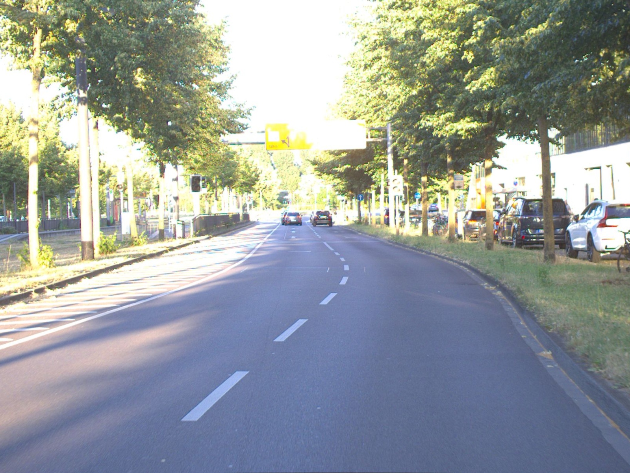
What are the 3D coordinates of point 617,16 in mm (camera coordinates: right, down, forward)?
(4986, -3585, 22127)

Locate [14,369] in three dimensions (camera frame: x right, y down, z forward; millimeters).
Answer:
(-2758, 1212, 12412)

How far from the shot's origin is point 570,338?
45.2ft

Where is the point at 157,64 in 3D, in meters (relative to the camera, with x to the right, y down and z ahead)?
(-4.94, -5.34, 42.38)

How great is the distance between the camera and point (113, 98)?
39.9m

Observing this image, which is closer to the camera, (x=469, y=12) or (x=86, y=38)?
(x=469, y=12)

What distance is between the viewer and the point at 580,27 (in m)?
23.0

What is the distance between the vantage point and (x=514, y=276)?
25372mm

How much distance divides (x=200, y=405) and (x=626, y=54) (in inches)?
581

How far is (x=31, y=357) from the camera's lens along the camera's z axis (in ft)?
43.8

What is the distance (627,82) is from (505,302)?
4.98 metres

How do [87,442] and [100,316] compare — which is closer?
[87,442]

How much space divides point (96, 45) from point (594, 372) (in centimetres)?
2721

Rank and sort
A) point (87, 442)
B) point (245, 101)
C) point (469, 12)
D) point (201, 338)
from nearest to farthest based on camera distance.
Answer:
point (87, 442), point (201, 338), point (469, 12), point (245, 101)

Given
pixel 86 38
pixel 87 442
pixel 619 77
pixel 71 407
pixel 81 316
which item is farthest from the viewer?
pixel 86 38

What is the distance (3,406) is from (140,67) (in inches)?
1156

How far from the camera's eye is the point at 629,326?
45.9 feet

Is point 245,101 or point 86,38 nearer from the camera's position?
point 86,38

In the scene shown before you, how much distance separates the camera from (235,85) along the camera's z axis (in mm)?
61097

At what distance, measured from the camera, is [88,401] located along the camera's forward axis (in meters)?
10.5

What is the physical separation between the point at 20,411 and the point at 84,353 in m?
3.89

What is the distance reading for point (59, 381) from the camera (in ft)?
38.3

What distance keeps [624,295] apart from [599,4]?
19.1ft
